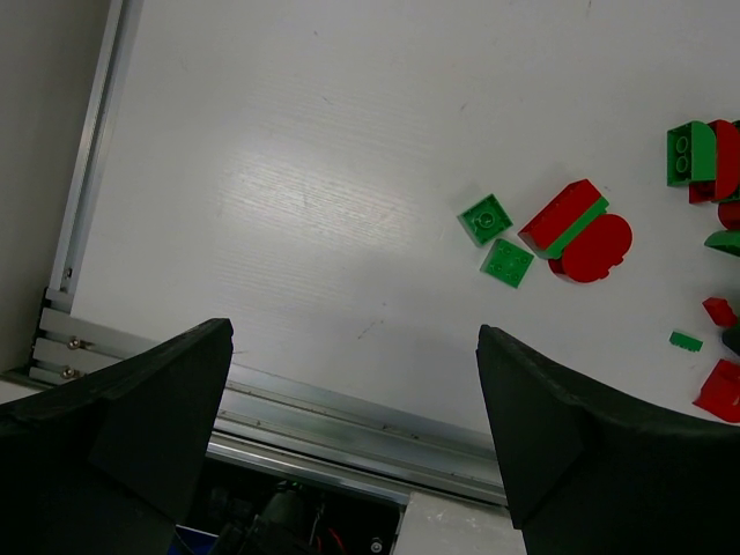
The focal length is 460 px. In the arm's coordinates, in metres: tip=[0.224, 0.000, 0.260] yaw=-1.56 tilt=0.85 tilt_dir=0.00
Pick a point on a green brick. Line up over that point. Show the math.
Green brick: at (507, 263)
Spot straight below the gripper: (362, 290)
Error right in the picture ≈ 0.121 m
Error up in the picture ≈ 0.025 m
Picture right, in the arm's axes = (cos(yaw), sin(yaw)) = (cos(-1.56), sin(-1.56)) = (0.011, -1.000)
Picture up, in the arm's axes = (-sin(yaw), cos(yaw)) = (1.000, 0.011)
Move = error right × picture right + error up × picture up = 0.121 × (0.011, -1.000) + 0.025 × (1.000, 0.011) = (0.026, -0.121) m
New position = tip + move = (0.224, 0.000) + (0.026, -0.121) = (0.250, -0.121) m
Distance to move = √(0.026² + (-0.121)²) = 0.124 m
Lined up before the move (within 0.02 m)? 0.124 ≥ 0.02, so no
